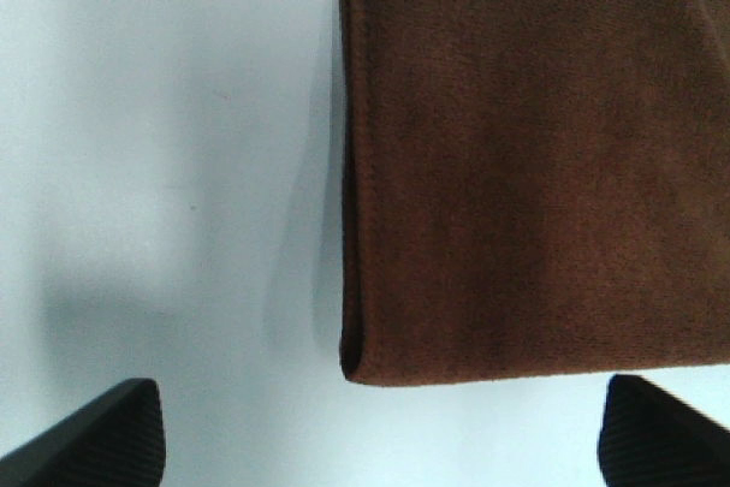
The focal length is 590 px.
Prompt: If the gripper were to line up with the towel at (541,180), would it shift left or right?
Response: Hmm, right.

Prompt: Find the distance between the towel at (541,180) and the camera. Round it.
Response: Around 19 centimetres.

